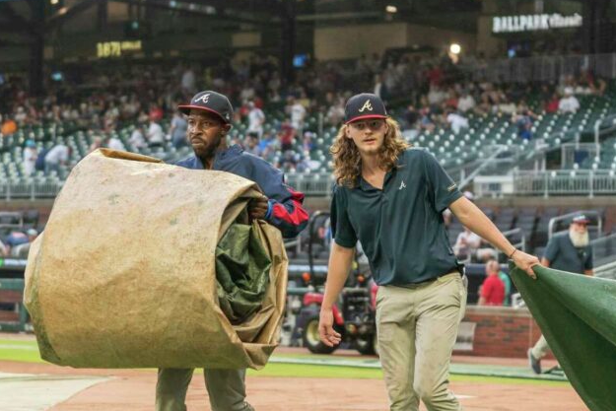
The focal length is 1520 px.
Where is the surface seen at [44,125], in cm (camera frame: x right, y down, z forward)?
(-714, -217, 4138)

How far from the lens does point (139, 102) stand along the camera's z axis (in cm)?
4198

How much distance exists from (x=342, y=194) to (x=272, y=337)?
1.21m

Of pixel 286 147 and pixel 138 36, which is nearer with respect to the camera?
pixel 286 147

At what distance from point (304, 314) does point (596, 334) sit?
1577 centimetres

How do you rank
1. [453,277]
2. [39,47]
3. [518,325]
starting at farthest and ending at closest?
[39,47]
[518,325]
[453,277]

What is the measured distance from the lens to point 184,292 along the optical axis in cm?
626

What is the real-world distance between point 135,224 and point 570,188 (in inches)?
859

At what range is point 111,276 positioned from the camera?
6395 mm

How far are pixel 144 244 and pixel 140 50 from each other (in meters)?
41.6

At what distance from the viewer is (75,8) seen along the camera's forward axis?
143 feet

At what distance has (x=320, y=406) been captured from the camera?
13774 mm

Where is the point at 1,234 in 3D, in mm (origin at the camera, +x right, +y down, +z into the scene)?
(-6848, 639, 34076)

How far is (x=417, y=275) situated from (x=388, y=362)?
18.2 inches

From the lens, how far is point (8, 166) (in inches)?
1501

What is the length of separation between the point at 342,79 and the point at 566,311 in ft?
108

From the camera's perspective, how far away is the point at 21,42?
49.2m

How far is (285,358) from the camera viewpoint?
2125 centimetres

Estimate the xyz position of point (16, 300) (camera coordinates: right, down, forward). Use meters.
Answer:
(-5.37, 1.74, 28.05)

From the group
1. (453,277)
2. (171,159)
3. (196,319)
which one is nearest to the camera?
(196,319)

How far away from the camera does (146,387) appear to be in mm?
16240

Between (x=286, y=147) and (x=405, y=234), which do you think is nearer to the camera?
(x=405, y=234)
